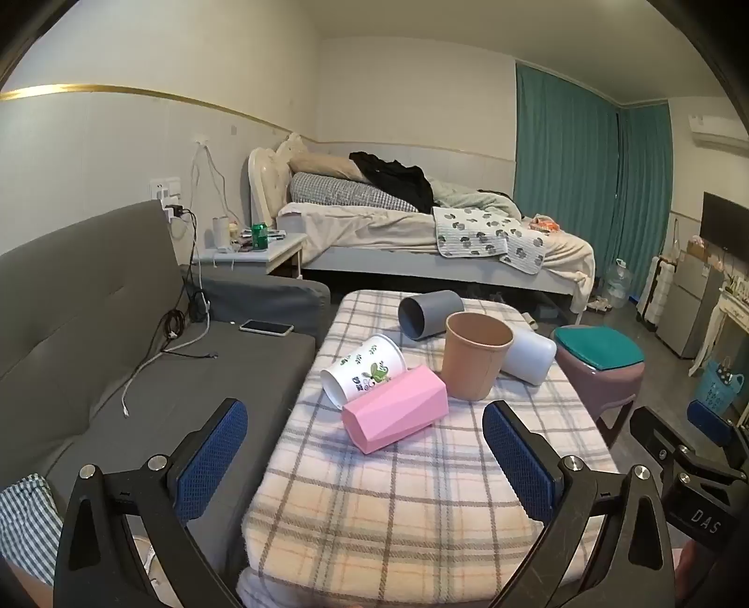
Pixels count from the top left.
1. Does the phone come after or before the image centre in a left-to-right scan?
Before
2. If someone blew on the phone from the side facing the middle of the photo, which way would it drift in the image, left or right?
Left
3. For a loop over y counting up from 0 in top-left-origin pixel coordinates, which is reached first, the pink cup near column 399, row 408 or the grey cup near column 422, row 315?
The grey cup
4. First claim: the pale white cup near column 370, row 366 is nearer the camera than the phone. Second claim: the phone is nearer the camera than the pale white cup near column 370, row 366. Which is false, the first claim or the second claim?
The second claim
